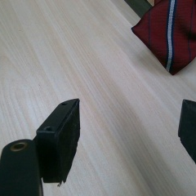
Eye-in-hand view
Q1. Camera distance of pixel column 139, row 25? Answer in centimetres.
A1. 16.2 centimetres.

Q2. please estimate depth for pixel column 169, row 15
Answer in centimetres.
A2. Around 15.6 centimetres.

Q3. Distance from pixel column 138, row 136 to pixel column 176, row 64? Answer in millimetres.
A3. Around 77 millimetres.

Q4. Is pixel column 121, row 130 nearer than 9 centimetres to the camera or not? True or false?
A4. false

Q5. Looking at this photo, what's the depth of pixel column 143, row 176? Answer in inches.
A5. It's roughly 5.9 inches from the lens.

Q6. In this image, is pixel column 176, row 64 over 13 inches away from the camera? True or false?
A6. false

